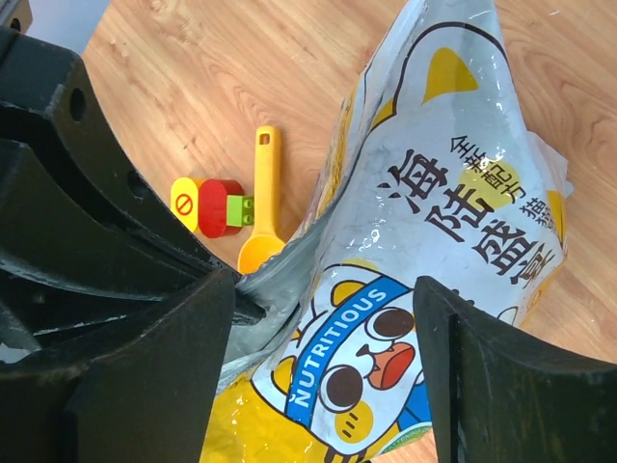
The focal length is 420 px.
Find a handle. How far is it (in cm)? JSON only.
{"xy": [269, 140], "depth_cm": 42.8}
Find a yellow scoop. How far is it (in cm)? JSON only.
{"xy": [264, 245], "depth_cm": 40.5}
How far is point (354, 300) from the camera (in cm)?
20.9
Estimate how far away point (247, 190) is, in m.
0.459
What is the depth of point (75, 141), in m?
0.095
